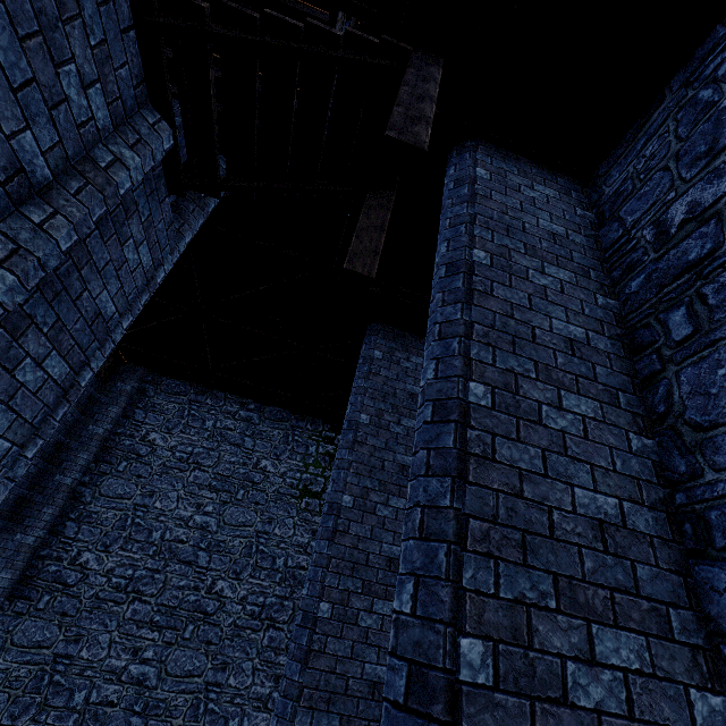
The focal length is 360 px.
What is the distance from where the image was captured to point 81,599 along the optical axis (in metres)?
9.06

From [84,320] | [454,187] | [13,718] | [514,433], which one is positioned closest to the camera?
[514,433]

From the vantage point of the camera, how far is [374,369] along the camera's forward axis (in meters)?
7.40

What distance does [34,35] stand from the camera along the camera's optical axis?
7.01 ft

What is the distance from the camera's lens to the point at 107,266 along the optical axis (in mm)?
3438

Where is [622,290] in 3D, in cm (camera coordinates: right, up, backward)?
(259, 72, -363)

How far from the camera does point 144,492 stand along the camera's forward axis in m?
10.6

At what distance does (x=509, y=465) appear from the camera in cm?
235

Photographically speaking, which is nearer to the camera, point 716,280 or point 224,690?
point 716,280

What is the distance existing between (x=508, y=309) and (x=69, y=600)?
12.1 m

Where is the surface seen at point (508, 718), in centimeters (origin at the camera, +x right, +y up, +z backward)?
(67, -164, -167)

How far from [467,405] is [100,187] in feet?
10.7

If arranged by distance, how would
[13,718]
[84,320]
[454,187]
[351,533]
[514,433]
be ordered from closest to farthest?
[514,433] → [84,320] → [454,187] → [351,533] → [13,718]

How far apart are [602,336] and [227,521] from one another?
1089 centimetres

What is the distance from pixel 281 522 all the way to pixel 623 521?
34.3 feet

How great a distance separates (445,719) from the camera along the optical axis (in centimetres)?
164

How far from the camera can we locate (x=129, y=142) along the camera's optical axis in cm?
309

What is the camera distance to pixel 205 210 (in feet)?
16.8

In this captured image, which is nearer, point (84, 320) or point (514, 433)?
point (514, 433)

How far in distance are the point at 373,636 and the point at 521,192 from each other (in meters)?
6.16

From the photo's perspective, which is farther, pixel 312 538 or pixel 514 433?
pixel 312 538

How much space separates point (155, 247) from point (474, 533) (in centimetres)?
435

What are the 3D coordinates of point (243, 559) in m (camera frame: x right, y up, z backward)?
(-3.42, -5.63, -10.38)
